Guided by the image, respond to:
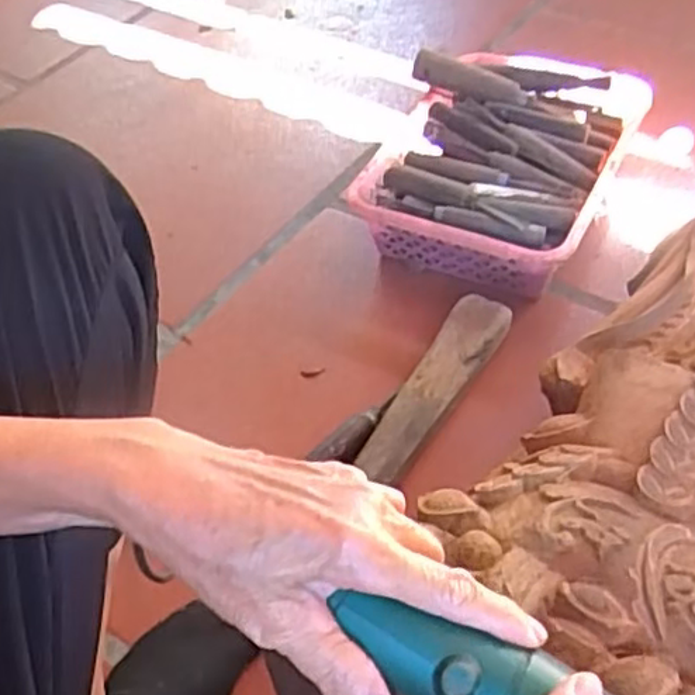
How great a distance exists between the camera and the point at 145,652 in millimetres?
620

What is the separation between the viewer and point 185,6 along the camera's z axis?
1.354 metres

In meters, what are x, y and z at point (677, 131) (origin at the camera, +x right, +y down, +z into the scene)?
(0.400, -0.262, 1.012)

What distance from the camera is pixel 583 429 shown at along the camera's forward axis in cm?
53.8

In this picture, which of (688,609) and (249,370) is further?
(249,370)

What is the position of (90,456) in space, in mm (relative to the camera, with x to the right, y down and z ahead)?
(-95, 41, 316)

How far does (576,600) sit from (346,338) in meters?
0.452

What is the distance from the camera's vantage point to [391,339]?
824 millimetres

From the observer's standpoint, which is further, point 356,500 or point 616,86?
point 616,86

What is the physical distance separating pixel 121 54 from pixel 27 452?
111.0 centimetres

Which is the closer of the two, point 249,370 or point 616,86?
point 249,370

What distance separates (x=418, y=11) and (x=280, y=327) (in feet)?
2.199

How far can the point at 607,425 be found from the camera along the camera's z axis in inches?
20.70

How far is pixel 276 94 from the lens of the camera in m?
1.142

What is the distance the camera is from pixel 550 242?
0.804m

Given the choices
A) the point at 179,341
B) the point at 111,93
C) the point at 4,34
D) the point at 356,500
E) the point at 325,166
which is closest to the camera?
the point at 356,500

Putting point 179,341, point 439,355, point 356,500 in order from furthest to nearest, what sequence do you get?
1. point 179,341
2. point 439,355
3. point 356,500

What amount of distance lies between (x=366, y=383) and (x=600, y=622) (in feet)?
1.353

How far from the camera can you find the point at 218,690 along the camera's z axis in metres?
0.594

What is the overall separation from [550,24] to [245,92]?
0.446 metres

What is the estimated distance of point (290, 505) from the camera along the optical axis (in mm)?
311

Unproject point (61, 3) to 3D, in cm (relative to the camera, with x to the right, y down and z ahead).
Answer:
(-47.4, -57.0, 143.0)

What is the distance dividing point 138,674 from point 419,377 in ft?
1.086
